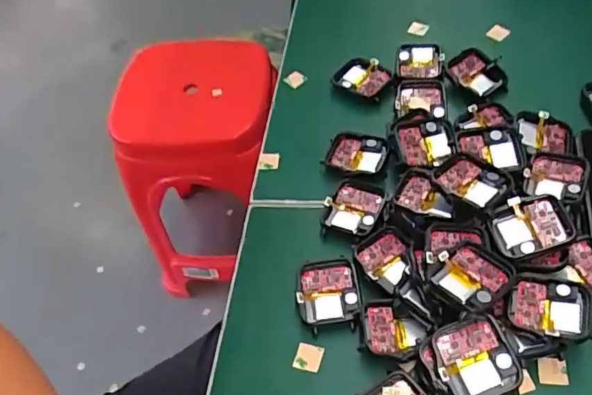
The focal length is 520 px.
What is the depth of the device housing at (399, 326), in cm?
29.8
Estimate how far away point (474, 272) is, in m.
0.276
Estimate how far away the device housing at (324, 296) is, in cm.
31.8
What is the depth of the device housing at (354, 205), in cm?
34.9
